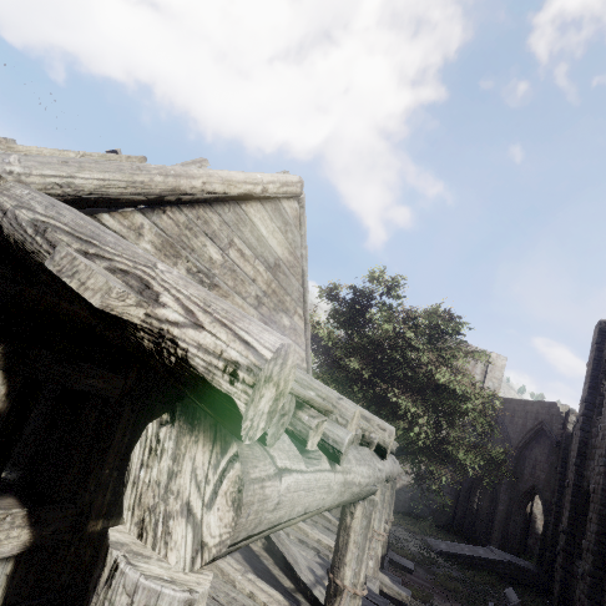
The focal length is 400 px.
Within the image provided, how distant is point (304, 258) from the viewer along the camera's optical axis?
8039mm

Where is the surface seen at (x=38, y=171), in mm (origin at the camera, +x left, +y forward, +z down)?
(2048, 2845, -1016)

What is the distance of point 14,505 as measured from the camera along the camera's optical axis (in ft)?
9.84

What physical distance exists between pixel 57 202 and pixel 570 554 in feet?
78.5

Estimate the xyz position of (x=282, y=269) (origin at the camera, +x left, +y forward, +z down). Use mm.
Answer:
(422, 7350, -633)

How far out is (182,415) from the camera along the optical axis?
1.72 metres

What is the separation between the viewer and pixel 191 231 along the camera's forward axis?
4.84m

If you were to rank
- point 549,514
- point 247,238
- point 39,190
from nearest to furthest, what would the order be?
point 39,190 < point 247,238 < point 549,514

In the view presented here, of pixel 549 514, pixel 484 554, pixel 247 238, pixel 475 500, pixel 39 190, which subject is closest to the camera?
pixel 39 190

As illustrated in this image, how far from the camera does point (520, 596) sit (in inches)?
705

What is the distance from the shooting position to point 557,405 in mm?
26272

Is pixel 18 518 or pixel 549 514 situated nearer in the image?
pixel 18 518

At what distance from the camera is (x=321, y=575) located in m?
7.25

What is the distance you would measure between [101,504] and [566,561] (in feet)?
72.1

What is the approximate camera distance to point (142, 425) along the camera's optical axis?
4.33 m

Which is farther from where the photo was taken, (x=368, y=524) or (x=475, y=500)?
(x=475, y=500)

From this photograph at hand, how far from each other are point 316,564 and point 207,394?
295 inches

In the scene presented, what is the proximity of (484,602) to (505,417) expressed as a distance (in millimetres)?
15589

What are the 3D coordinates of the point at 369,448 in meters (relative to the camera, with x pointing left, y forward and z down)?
(-0.83, 5.43, 1.87)

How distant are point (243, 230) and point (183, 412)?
176 inches

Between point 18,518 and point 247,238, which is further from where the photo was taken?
point 247,238

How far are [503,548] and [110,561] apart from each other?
31.4 meters

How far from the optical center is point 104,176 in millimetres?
3374
